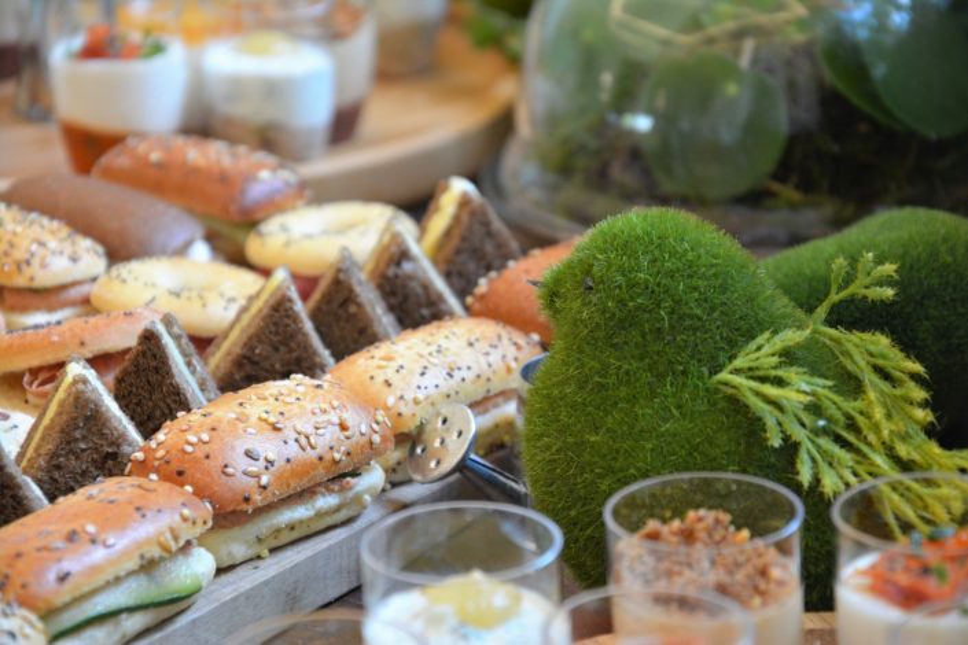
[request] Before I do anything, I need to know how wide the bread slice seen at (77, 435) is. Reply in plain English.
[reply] About 42 mm.
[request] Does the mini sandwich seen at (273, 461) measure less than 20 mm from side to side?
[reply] nope
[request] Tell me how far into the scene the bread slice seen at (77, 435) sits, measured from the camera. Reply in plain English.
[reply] The bread slice seen at (77, 435) sits about 737 mm away.
